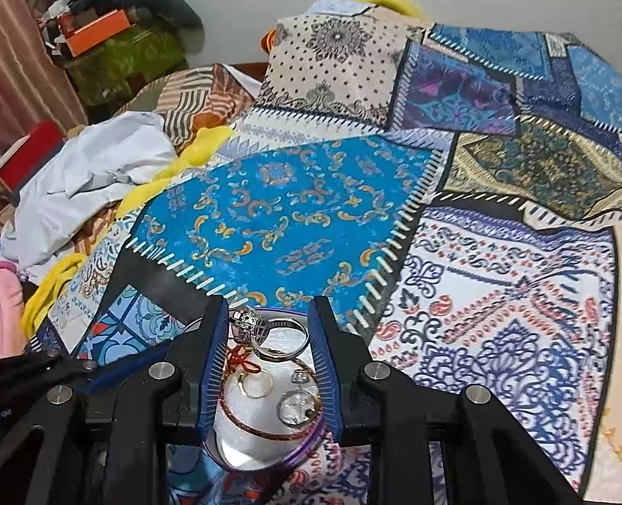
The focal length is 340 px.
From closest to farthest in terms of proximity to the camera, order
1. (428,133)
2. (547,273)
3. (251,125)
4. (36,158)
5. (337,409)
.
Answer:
1. (337,409)
2. (547,273)
3. (428,133)
4. (251,125)
5. (36,158)

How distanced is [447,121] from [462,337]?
14.21 inches

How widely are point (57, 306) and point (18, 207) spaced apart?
1.730 feet

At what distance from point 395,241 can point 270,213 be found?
0.103 metres

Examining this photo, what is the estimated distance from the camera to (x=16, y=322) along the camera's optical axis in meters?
0.407

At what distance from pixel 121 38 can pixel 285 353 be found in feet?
4.817

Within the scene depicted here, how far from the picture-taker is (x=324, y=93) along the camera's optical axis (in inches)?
18.08

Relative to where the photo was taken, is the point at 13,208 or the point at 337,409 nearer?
the point at 337,409

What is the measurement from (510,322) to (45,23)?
197.2cm

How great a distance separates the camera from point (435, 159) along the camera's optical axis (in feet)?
1.085

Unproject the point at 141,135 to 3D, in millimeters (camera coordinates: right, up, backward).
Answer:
(-425, 295, -743)

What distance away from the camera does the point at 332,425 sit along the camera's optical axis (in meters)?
0.072

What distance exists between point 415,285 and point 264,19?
57.47 inches

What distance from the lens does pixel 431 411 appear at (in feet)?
0.230

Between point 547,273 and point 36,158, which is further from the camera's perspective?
point 36,158

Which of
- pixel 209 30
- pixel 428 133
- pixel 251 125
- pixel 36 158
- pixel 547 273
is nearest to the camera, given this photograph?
pixel 547 273

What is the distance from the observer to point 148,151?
0.676 meters

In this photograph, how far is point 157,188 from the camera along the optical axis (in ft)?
1.305

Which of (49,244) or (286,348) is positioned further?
(49,244)

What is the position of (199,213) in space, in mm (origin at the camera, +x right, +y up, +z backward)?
(-91, 32, -265)

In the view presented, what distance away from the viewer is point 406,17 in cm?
53.9

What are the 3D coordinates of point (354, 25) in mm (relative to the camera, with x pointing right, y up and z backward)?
(83, 360, -454)

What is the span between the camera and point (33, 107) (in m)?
1.115
